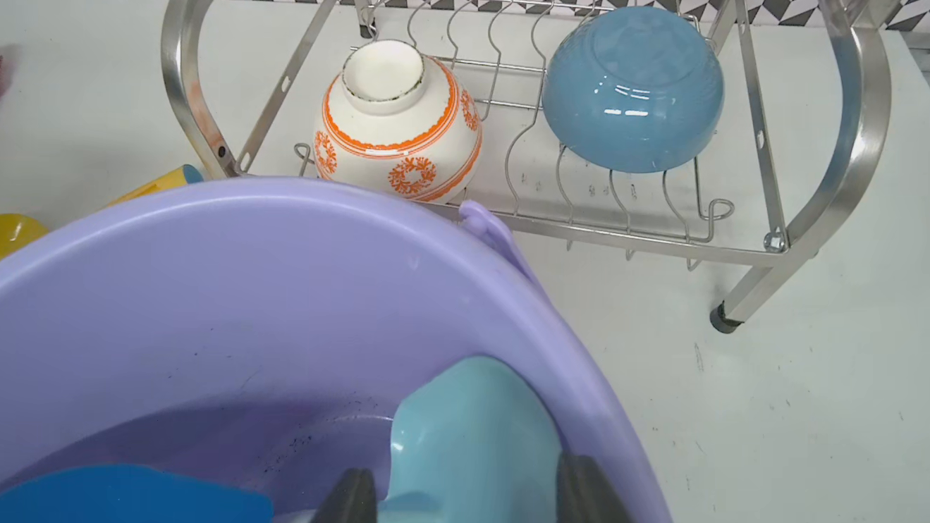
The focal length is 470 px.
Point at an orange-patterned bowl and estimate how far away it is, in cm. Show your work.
Pixel: (396, 130)
Opposite edges: (323, 100), (481, 138)
Span in pixels = √((481 − 323)² + (138 − 100)²) = 163 px
Real span ≈ 9.6 cm
Depth = focal length × real span ÷ span in pixels = 470 × 9.6 ÷ 163 = 27.7 cm
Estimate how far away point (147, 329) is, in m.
0.16
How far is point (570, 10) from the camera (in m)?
0.47
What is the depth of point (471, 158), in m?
0.29
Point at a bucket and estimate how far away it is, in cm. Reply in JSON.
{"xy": [213, 335], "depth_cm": 17.1}
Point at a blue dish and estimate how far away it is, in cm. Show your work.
Pixel: (636, 77)
Opposite edges: (618, 171), (651, 7)
Span in pixels = √((651 − 618)² + (171 − 7)²) = 167 px
Real span ≈ 9.8 cm
Depth = focal length × real span ÷ span in pixels = 470 × 9.8 ÷ 167 = 27.6 cm
